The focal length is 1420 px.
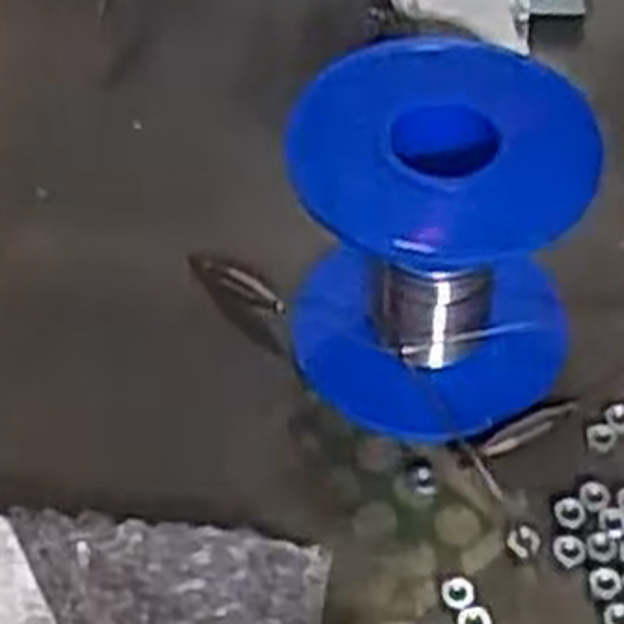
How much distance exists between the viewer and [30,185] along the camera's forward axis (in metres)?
0.382

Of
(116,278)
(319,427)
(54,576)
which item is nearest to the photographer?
(54,576)

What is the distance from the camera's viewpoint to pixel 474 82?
0.304 metres

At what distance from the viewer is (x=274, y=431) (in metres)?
0.329

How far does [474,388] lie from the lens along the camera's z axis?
0.328 meters

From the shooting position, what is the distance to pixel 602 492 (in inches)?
12.21

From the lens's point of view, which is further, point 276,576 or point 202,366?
point 202,366

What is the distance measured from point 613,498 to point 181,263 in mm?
124

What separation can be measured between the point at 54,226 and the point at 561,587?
0.163 meters

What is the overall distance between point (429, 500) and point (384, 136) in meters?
0.081

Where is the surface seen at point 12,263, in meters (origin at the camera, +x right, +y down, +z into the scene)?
(-0.076, -0.012, 0.368)

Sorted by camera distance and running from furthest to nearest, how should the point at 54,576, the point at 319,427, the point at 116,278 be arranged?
the point at 116,278
the point at 319,427
the point at 54,576

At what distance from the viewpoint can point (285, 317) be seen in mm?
341

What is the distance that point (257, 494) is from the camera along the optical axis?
0.314 m

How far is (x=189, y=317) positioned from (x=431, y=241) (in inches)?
3.33

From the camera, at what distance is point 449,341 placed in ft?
1.062

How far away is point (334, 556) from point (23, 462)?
7.6 cm

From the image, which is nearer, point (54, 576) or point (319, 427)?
point (54, 576)

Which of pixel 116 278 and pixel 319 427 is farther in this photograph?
pixel 116 278

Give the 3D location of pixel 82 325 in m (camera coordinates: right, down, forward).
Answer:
(-0.056, 0.004, 0.357)

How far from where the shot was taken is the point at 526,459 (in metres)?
0.317

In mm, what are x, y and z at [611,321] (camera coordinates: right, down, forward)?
(74, 2, 345)

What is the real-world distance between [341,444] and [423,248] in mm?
56
